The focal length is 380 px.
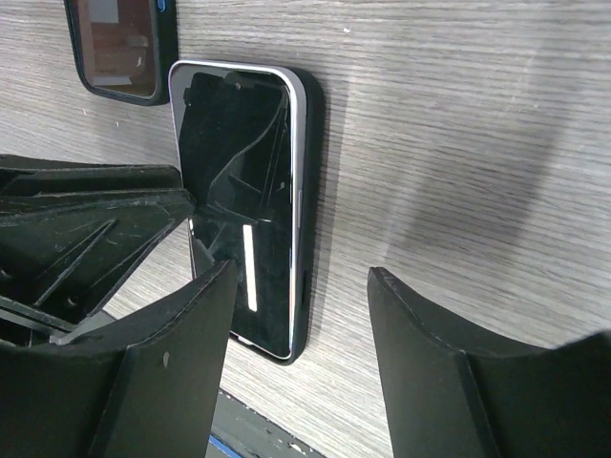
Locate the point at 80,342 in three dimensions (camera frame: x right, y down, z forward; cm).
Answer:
(-4.3, 2.2, 7.1)

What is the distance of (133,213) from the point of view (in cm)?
16.9

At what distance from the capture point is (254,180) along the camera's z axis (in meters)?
0.164

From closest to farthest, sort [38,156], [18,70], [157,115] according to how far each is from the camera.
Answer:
[157,115]
[18,70]
[38,156]

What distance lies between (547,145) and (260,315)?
0.483 ft

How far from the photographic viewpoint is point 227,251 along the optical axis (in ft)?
0.627

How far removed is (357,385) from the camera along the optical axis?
19.4 centimetres

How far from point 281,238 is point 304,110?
56mm

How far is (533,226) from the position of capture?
12.5 cm

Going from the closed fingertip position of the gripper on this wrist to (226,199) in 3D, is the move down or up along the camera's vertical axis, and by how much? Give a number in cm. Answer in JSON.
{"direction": "up", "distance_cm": 3.2}

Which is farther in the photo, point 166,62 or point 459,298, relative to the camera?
point 166,62

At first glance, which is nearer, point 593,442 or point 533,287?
point 593,442

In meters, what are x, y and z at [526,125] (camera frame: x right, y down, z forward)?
(0.069, -0.032, 0.116)

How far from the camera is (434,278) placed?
0.151 meters

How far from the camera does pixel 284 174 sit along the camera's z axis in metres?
0.154

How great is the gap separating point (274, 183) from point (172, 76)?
70 mm

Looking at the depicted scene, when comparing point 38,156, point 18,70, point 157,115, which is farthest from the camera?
point 38,156

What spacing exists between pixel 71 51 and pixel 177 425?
0.787 ft

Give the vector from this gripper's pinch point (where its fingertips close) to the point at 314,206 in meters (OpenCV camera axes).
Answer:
(0.006, -0.028, 0.017)

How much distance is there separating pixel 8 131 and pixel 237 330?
273 mm

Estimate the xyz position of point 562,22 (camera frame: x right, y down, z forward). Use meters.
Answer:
(0.072, -0.058, 0.104)

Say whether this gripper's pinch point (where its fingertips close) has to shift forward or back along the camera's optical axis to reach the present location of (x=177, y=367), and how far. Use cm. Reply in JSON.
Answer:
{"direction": "back", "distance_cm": 6.4}

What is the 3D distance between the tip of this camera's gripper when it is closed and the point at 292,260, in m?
0.021

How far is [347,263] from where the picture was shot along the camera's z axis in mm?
171

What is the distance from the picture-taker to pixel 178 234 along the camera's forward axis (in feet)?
0.762

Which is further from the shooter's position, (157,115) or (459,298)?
(157,115)

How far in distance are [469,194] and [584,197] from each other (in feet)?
0.111
